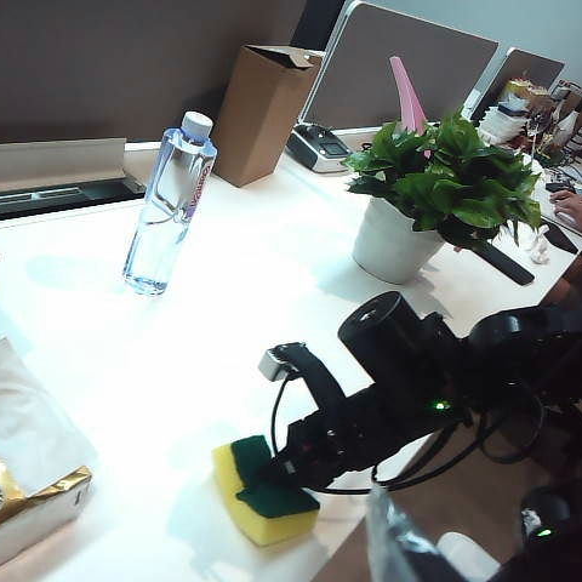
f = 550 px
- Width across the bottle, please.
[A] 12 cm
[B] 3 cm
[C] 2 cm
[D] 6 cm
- D
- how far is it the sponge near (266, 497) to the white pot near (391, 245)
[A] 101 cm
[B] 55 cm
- B
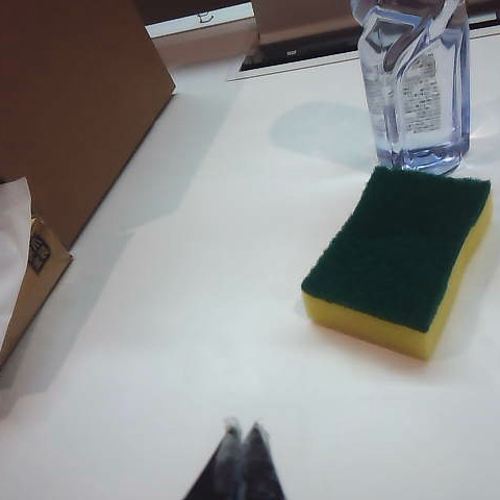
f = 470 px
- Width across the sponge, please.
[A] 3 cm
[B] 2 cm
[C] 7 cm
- C
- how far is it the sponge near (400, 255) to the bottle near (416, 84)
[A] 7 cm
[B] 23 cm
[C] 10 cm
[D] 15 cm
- C
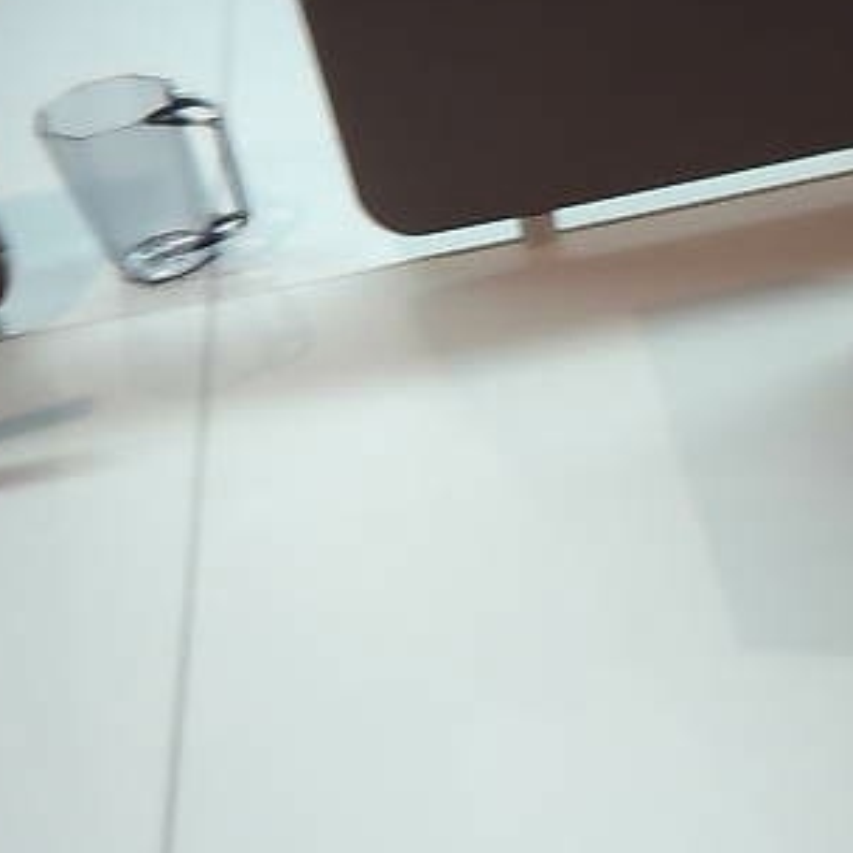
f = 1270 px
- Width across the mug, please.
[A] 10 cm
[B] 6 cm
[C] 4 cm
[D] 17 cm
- A
